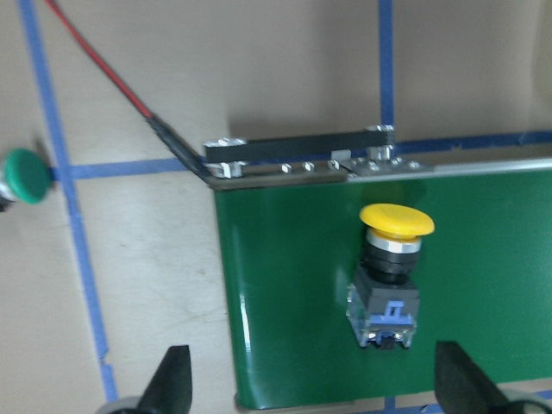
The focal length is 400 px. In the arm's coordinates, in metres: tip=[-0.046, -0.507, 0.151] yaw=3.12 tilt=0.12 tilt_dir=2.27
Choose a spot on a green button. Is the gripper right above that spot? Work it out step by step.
Green button: pixel (28, 177)
Spot straight below the gripper: (288, 274)
Error right in the image ≈ -0.169 m
Error up in the image ≈ 0.059 m
Image right, in the arm's axes = (cos(yaw), sin(yaw)) = (cos(3.12), sin(3.12)) = (-1.000, 0.022)
Image up, in the arm's axes = (-sin(yaw), cos(yaw)) = (-0.022, -1.000)
Move = error right × image right + error up × image up = -0.169 × (-1.000, 0.022) + 0.059 × (-0.022, -1.000) = (0.168, -0.063) m
Target = tip + move = (-0.046, -0.507) + (0.168, -0.063) = (0.122, -0.570) m
Distance to move = √(0.168² + (-0.063)²) = 0.179 m
Lined up (within 0.02 m)? 0.179 ≥ 0.02, so no
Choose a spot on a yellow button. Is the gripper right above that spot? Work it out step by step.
Yellow button: pixel (395, 222)
Spot straight below the gripper: (288, 274)
Error right in the image ≈ 0.058 m
Error up in the image ≈ 0.035 m
Image right, in the arm's axes = (cos(yaw), sin(yaw)) = (cos(3.12), sin(3.12)) = (-1.000, 0.022)
Image up, in the arm's axes = (-sin(yaw), cos(yaw)) = (-0.022, -1.000)
Move = error right × image right + error up × image up = 0.058 × (-1.000, 0.022) + 0.035 × (-0.022, -1.000) = (-0.059, -0.034) m
Target = tip + move = (-0.046, -0.507) + (-0.059, -0.034) = (-0.105, -0.541) m
Distance to move = √((-0.059)² + (-0.034)²) = 0.068 m
Lined up (within 0.02 m)? 0.068 ≥ 0.02, so no
